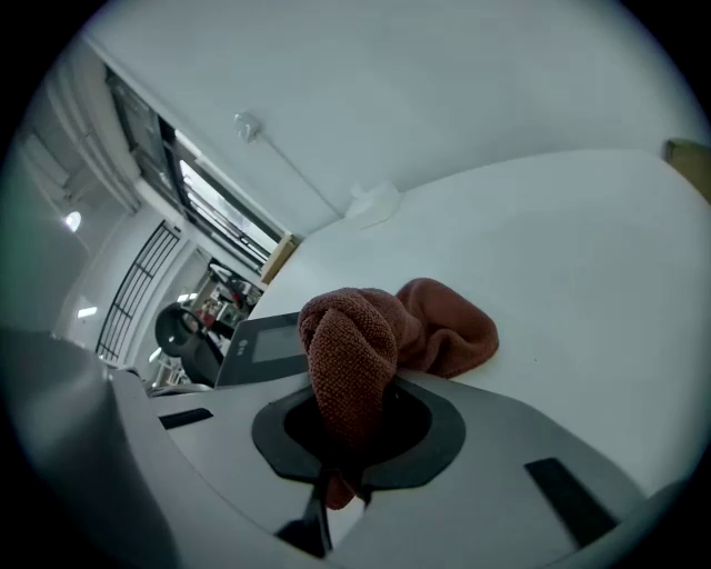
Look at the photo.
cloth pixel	[361, 332]
